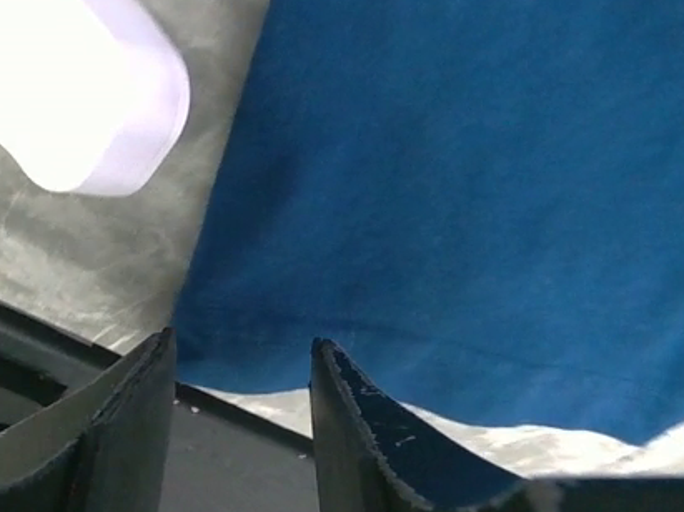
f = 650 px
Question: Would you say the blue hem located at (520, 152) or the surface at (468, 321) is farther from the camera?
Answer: The surface at (468, 321)

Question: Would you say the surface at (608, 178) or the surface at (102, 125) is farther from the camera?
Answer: The surface at (608, 178)

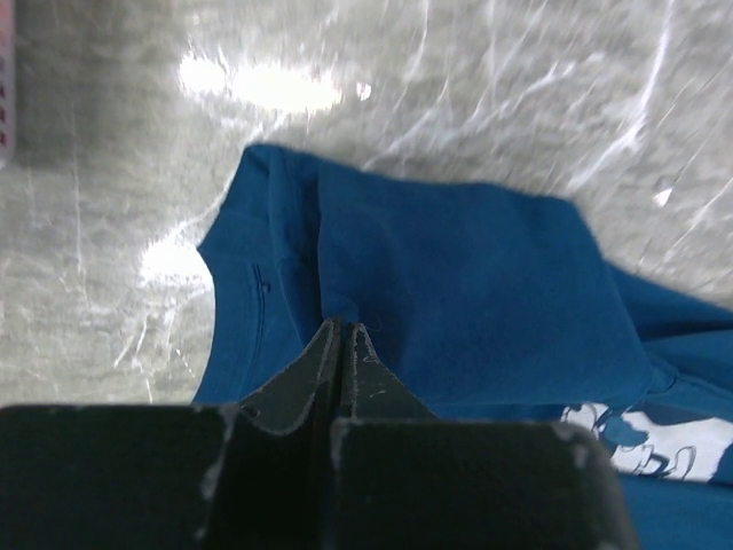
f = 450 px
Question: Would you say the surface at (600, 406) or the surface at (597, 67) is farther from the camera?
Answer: The surface at (600, 406)

